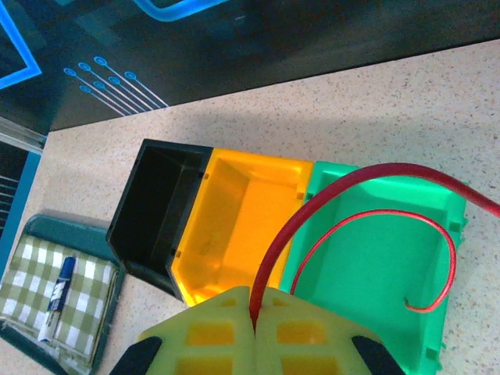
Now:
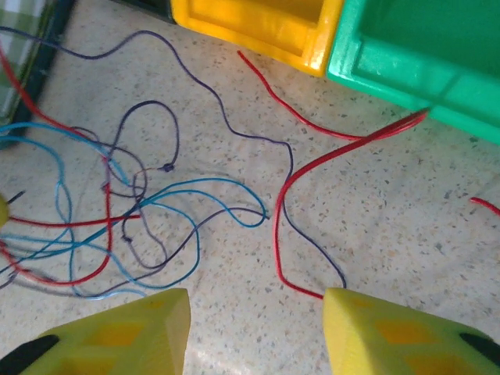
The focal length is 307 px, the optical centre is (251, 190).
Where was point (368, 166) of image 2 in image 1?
out of view
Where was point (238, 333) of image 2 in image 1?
out of view
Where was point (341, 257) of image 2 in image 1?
out of view
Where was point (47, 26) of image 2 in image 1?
[111, 293]
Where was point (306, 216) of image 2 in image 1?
out of view
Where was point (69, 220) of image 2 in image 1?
out of view
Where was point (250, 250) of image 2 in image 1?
out of view
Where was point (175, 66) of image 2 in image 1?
hidden
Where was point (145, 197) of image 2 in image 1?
out of view
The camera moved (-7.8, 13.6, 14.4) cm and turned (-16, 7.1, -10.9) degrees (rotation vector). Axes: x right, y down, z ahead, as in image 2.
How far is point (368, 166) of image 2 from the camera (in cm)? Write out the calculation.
Same point in image 1: out of view, so can't triangulate
Depth by eye ≈ 19.9 cm
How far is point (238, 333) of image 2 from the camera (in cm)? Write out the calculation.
Same point in image 1: out of view, so can't triangulate
Depth by eye ≈ 21.3 cm
